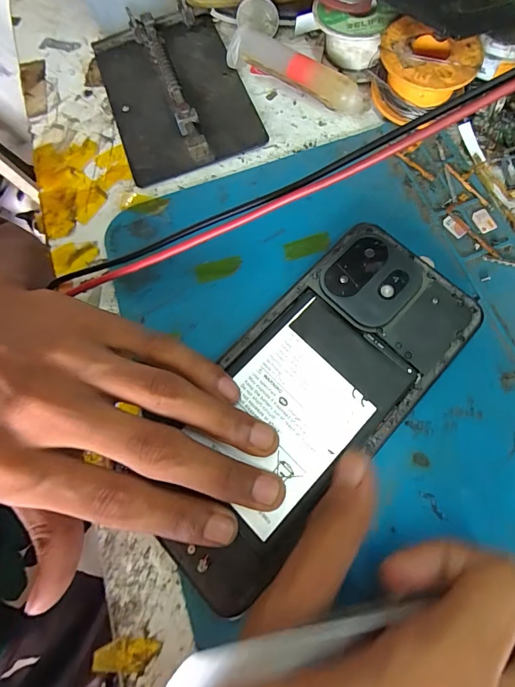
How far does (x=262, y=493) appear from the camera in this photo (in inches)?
6.15

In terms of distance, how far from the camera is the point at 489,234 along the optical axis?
18.2 cm

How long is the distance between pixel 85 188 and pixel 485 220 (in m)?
0.217

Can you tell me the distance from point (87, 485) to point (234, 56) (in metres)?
0.235

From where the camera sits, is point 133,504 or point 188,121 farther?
point 188,121

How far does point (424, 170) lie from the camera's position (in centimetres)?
19.3

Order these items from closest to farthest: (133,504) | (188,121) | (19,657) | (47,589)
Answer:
(133,504) < (47,589) < (188,121) < (19,657)

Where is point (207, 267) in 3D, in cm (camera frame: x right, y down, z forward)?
(-2.4, -4.0, 19.6)

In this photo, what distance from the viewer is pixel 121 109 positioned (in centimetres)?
23.0

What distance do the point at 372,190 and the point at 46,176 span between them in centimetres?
18.3

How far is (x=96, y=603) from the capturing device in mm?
358

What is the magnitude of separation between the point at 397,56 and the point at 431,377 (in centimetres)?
16.3

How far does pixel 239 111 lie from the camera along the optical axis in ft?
0.714

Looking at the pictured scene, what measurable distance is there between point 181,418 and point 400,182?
0.159m

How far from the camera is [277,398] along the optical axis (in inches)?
6.74

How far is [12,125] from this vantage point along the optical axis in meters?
1.378

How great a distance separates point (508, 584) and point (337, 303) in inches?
4.44

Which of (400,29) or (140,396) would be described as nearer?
(140,396)

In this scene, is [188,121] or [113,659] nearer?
[113,659]

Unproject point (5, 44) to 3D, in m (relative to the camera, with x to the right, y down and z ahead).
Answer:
(-0.772, -0.929, 1.167)

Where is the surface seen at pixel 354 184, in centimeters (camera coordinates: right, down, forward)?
(5.2, -8.6, 19.5)

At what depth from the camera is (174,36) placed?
0.234 meters

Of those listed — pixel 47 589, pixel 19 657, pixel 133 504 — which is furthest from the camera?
pixel 19 657
